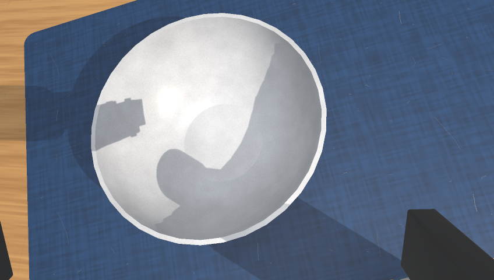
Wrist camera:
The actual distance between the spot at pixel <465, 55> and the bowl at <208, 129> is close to 20.5 centimeters.
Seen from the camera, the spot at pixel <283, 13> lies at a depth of 32.5 centimeters.
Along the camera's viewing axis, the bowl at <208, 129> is 30.3 centimeters out.
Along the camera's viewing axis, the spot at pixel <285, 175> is 26.6 centimeters out.
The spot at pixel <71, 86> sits 34.4 centimeters from the camera.
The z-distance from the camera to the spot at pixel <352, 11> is 31.4 centimeters.
